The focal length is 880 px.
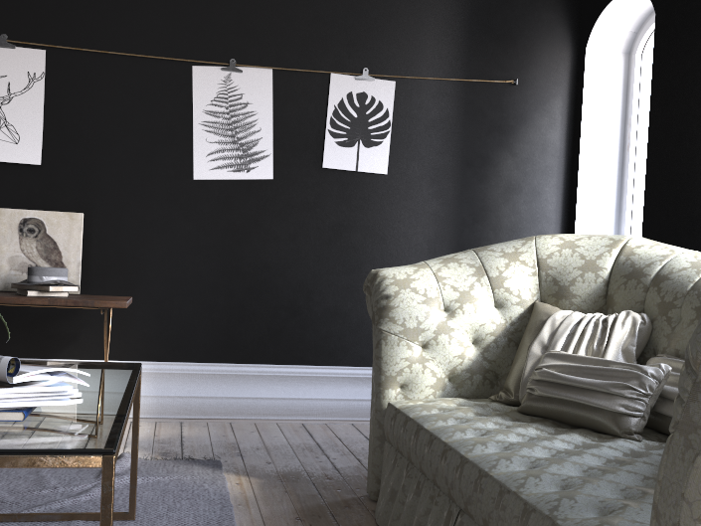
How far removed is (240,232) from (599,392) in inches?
115

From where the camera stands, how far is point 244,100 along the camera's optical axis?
17.3 feet

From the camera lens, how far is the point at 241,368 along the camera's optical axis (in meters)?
5.27

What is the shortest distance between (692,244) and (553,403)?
5.83 feet

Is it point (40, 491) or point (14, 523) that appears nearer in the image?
point (14, 523)

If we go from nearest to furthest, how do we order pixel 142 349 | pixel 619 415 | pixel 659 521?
1. pixel 659 521
2. pixel 619 415
3. pixel 142 349

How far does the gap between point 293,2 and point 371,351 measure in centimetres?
215

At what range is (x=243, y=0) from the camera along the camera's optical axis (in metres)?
5.26

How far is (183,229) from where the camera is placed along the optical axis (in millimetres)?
5203

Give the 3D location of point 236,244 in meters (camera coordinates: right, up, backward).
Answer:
(-0.68, 0.11, -5.26)

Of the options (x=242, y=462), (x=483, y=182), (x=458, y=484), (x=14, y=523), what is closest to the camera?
(x=458, y=484)

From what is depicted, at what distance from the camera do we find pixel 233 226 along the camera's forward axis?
207 inches

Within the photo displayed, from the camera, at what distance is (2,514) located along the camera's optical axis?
9.94 feet

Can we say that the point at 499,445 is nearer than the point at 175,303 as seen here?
Yes

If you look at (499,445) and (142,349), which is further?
(142,349)

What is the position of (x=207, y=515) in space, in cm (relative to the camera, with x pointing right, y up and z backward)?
(-52, -92, -321)

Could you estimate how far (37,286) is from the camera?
14.5 feet

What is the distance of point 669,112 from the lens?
15.0 feet

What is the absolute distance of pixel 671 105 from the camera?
4.56m

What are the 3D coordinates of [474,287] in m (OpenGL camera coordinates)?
(0.51, -0.10, -3.63)

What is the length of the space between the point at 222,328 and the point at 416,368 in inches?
79.4

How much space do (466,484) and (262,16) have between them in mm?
3639

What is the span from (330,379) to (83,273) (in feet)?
5.16
